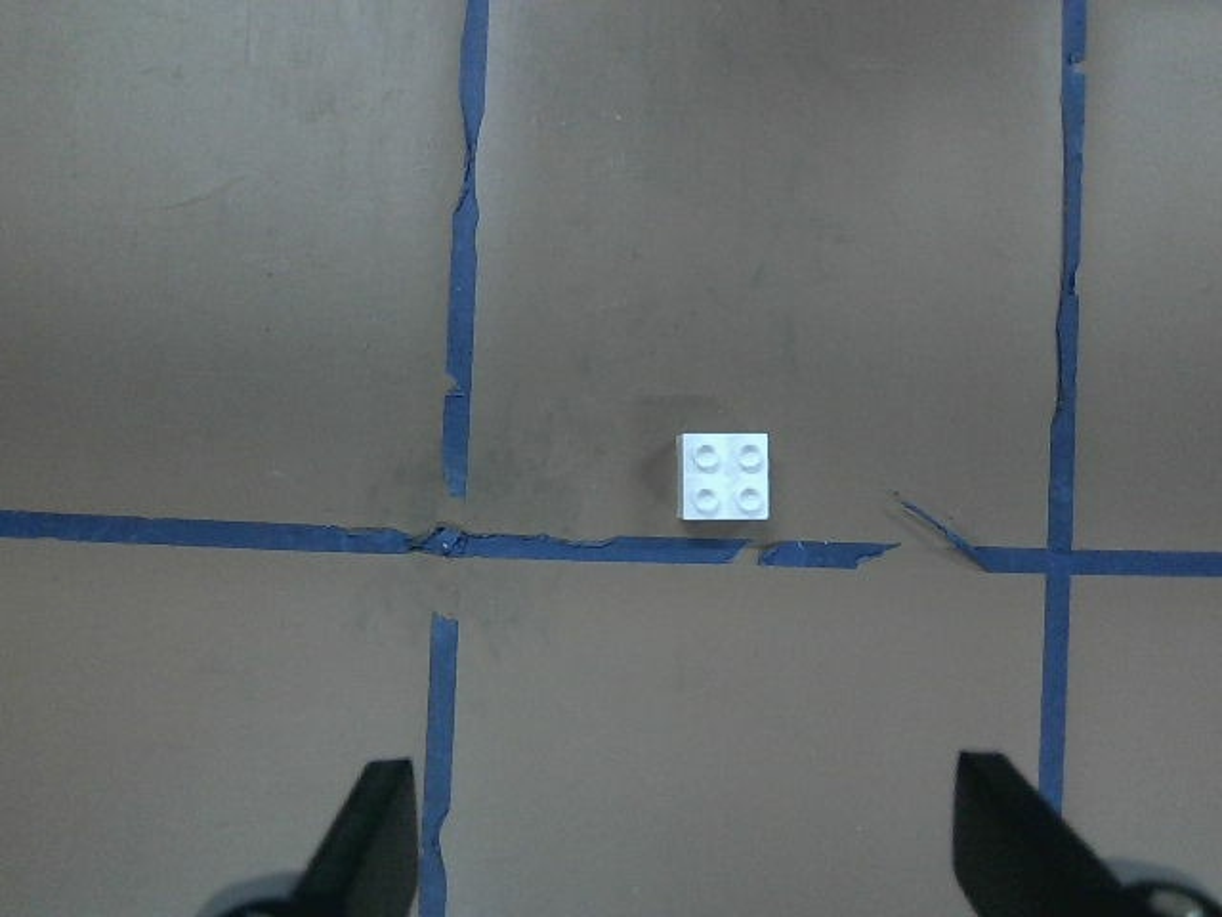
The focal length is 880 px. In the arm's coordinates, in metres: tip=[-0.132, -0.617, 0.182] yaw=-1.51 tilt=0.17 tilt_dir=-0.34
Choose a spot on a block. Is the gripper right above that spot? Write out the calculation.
Block: pixel (722, 467)
Going straight down, the gripper lands at: (618, 639)
Error right in the image ≈ 0.038 m
Error up in the image ≈ 0.065 m
Image right, in the arm's axes = (cos(yaw), sin(yaw)) = (cos(-1.51), sin(-1.51)) = (0.061, -0.998)
Image up, in the arm's axes = (-sin(yaw), cos(yaw)) = (0.998, 0.061)
Move = error right × image right + error up × image up = 0.038 × (0.061, -0.998) + 0.065 × (0.998, 0.061) = (0.067, -0.034) m
Goal = tip + move = (-0.132, -0.617) + (0.067, -0.034) = (-0.065, -0.651) m
Length of the move = √(0.067² + (-0.034)²) = 0.075 m
Lined up (within 0.02 m)? 0.075 ≥ 0.02, so no
